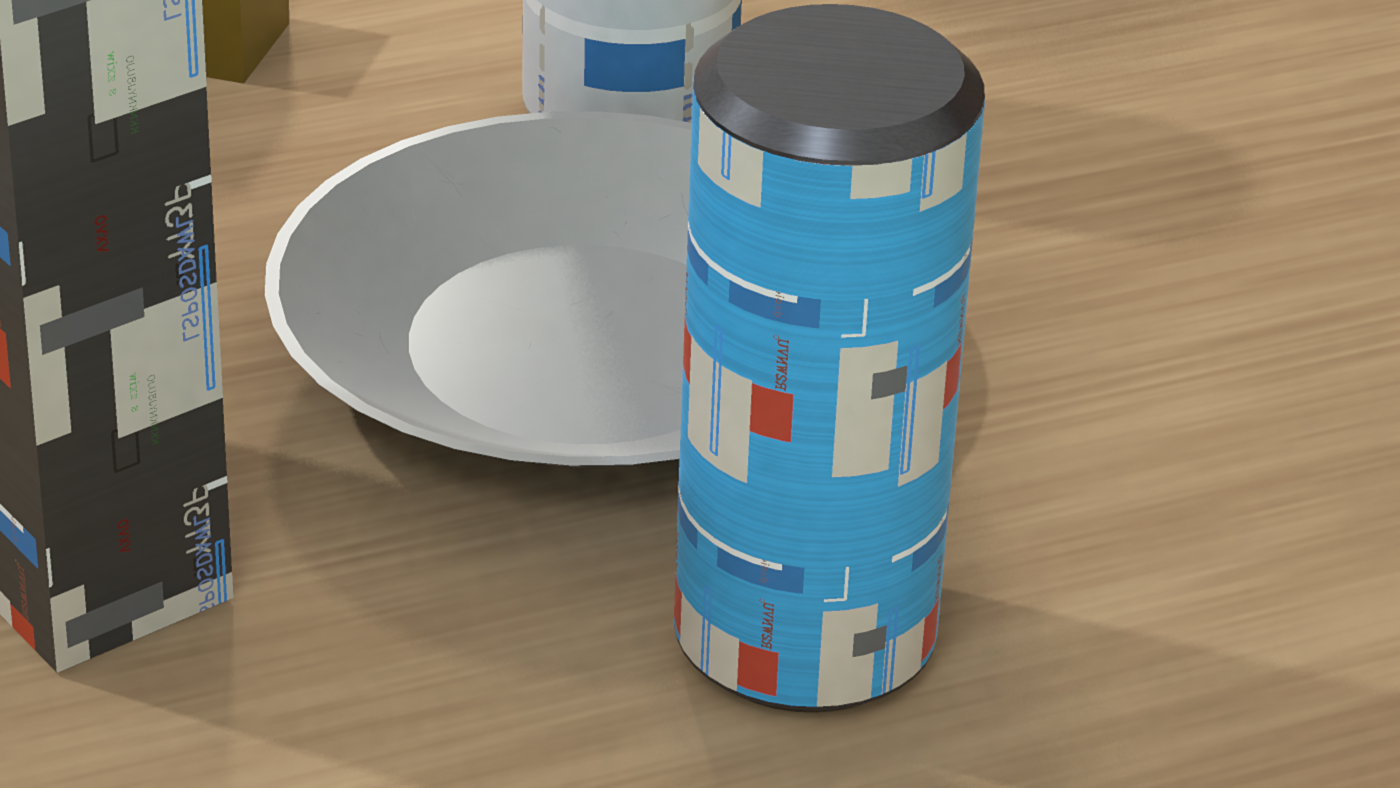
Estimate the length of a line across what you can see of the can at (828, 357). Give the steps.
Actual size ≈ 5.2 cm
Endpoints: (683, 350), (961, 365)
Size in the image = √((961 − 683)² + (365 − 350)²) = 278 px
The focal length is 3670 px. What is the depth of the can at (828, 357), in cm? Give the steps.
Distance from the camera = focal length × actual size / size in the image = 3670 × 5.2 / 278 = 68.6 cm
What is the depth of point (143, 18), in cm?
65.9
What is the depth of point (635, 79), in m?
0.873
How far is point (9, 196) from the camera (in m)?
0.662
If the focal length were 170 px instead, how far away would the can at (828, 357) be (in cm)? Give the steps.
Distance from the camera = focal length × actual size / size in the image = 170 × 5.2 / 278 = 3.2 cm
